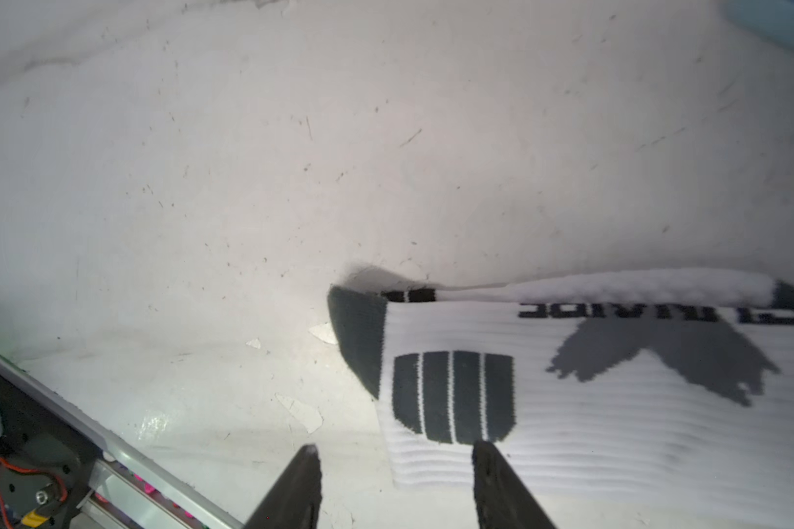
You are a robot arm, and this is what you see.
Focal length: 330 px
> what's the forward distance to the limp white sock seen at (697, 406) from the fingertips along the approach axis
Estimated 3.0 centimetres.
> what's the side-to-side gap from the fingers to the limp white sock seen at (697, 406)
My estimate is 11.5 centimetres right.
